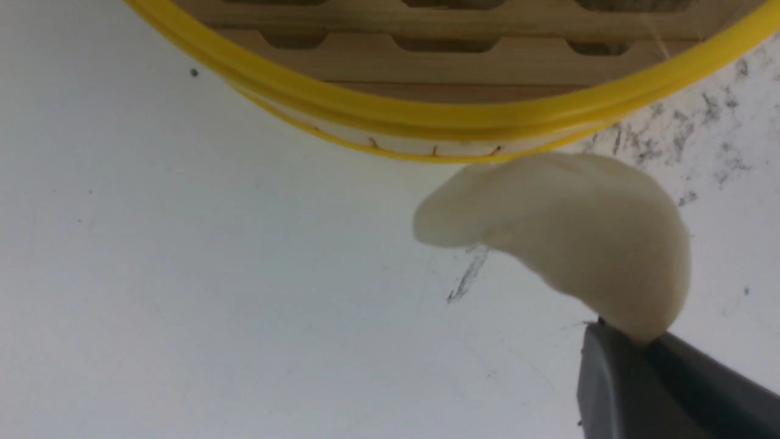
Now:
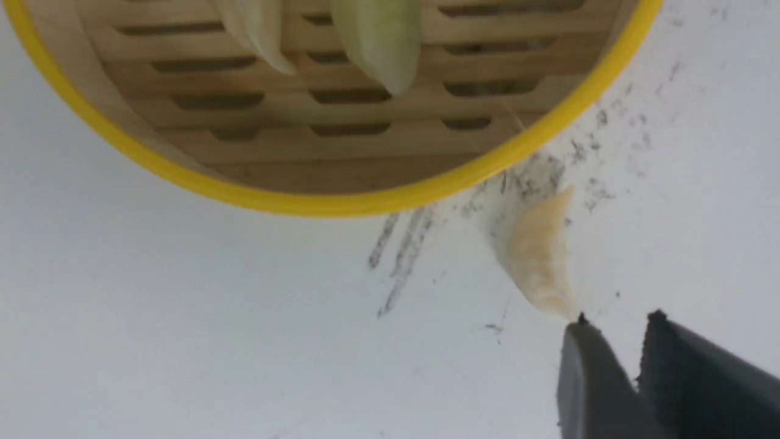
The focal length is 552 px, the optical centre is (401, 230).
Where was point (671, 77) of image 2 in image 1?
out of view
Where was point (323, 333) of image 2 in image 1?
[372, 317]
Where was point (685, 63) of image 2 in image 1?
out of view
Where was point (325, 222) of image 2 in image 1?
[384, 179]
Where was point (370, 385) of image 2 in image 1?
[428, 385]
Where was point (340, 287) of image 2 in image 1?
[397, 261]
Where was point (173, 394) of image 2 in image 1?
[175, 387]
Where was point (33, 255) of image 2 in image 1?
[9, 202]
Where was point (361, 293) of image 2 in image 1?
[422, 270]
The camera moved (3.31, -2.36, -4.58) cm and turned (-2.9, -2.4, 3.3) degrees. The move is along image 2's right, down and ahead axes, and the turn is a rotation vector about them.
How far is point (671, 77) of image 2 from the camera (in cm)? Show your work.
Same point in image 1: out of view, so can't triangulate
Estimated depth: about 21.9 cm
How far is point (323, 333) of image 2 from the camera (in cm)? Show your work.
Same point in image 1: (372, 317)
Lens distortion: small
Corrected for the turn = (372, 317) rotated by (2.9, 2.4, -3.3) degrees = (399, 289)
Parallax in x = 399 - 323 = 76 px
Pixels from centre = 399 - 401 = -2 px
Depth = (focal length * move right - pixels from centre * move ahead) / parallax = (552 * 3.31 - (-2) * (-4.58)) / 76 = (1827.12 - 9.16) / 76 = 1817.96 / 76 = 23.9 cm
